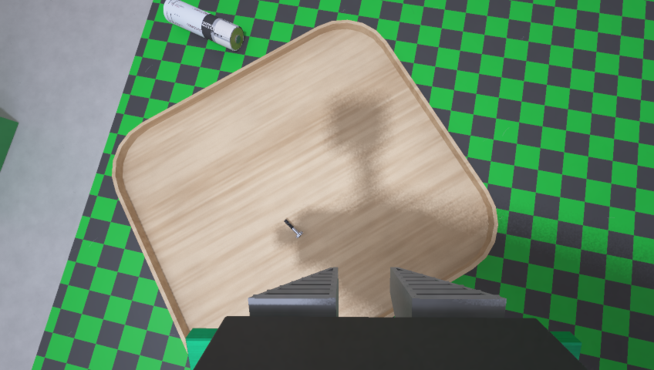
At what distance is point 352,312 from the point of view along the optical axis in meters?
0.215

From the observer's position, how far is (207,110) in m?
0.246

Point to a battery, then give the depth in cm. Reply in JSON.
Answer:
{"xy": [203, 24], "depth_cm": 24.0}

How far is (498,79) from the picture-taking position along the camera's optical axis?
0.242m

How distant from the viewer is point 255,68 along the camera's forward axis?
0.814 ft

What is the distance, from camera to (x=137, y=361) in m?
0.220

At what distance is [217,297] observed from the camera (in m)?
0.222

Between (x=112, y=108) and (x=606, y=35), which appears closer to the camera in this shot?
(x=606, y=35)

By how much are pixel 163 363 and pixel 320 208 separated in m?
0.176

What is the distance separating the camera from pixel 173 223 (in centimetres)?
23.2

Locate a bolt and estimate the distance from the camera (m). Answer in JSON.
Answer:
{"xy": [294, 229], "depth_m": 0.222}

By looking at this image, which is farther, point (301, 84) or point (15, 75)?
point (15, 75)

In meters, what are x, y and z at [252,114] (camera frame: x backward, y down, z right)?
(-0.243, -0.063, -0.066)

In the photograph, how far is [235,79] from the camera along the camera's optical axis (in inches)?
9.69

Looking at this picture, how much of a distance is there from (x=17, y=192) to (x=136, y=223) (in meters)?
1.223

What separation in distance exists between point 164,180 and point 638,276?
1.282 ft

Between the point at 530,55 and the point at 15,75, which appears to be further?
the point at 15,75

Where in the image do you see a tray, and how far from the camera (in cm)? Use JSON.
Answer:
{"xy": [309, 167], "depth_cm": 23.4}

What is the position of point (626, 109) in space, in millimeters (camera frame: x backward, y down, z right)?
(-233, -64, 254)
